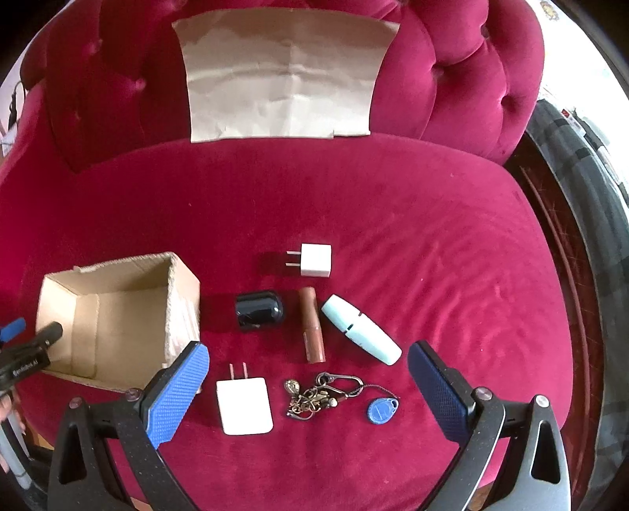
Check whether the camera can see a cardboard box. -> yep
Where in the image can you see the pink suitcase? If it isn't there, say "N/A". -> N/A
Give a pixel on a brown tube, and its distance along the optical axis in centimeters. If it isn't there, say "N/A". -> column 312, row 324, 22.0 centimetres
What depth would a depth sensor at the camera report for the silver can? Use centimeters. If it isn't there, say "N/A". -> N/A
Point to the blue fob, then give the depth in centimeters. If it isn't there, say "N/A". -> column 381, row 409, 20.1 centimetres
